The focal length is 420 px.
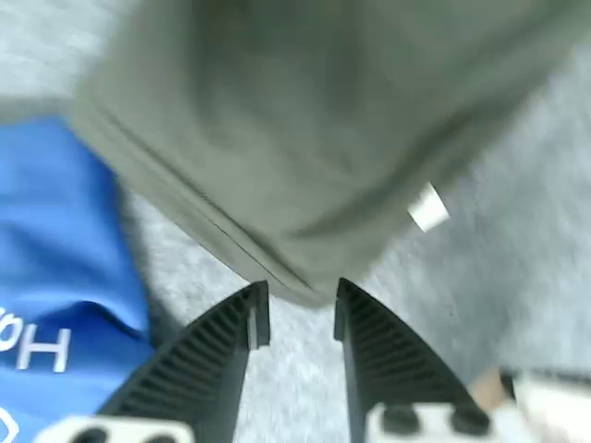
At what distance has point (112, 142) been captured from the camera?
0.199 meters

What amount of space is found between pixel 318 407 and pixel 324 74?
7.26 inches

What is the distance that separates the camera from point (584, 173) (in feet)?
0.641

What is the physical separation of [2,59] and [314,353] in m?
0.211

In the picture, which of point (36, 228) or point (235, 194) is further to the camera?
point (235, 194)

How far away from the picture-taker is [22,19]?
0.181 metres

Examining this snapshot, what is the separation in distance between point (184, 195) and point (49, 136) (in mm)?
62

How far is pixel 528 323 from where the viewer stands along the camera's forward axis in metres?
0.222

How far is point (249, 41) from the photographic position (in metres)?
0.181

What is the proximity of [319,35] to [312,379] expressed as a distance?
181mm

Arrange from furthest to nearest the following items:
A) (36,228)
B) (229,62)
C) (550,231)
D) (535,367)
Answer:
(535,367)
(550,231)
(229,62)
(36,228)

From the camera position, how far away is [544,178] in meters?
0.197

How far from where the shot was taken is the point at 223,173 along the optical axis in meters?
0.202

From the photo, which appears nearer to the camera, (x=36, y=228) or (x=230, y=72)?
(x=36, y=228)

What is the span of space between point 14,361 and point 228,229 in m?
0.104

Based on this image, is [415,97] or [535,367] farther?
[535,367]

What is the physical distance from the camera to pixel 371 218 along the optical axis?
0.679ft

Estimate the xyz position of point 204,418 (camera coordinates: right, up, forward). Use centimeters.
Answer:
(-1.7, -3.7, 7.9)

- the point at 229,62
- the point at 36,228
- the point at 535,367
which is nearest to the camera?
the point at 36,228

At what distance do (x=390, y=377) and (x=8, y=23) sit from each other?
211mm

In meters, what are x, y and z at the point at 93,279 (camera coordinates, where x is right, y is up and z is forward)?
(-0.084, -0.024, 0.177)

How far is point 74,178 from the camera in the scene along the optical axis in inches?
6.80

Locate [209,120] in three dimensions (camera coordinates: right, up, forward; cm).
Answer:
(-3.9, 4.7, 19.4)
